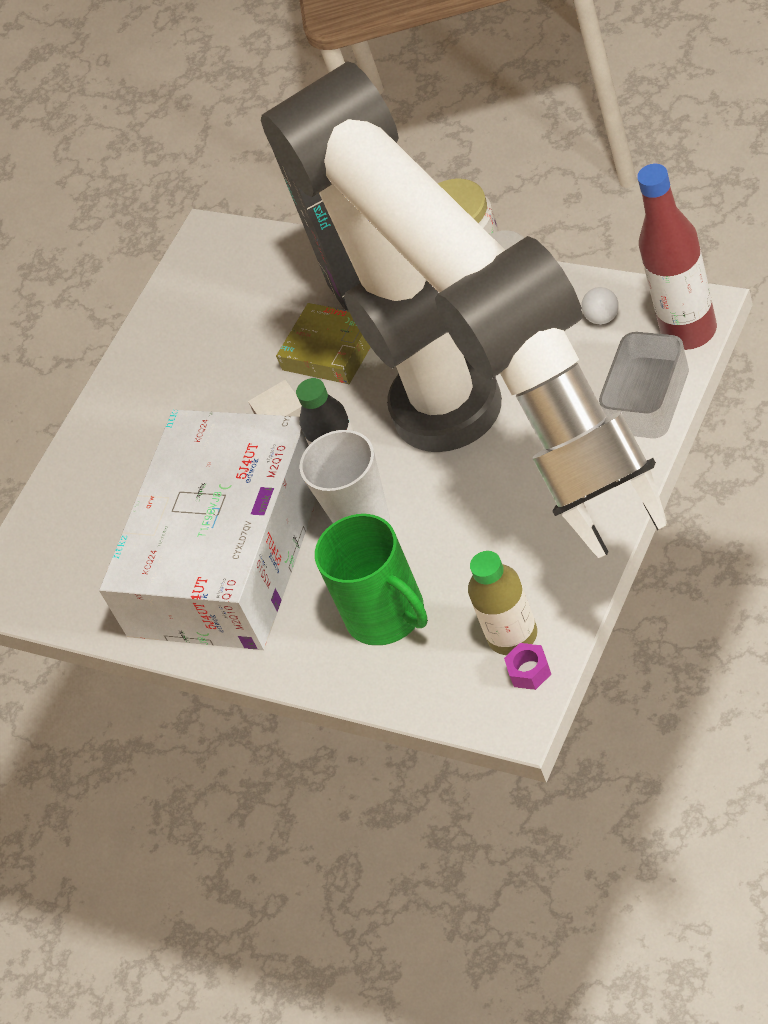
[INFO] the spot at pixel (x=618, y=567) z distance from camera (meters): 2.30
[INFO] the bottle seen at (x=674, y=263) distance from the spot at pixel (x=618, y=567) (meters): 0.31
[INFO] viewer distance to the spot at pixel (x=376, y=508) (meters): 2.37
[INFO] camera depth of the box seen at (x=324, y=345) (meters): 2.55
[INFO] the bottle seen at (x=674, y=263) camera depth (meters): 2.35
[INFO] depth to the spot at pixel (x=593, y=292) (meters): 2.48
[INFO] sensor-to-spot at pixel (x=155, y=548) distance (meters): 2.36
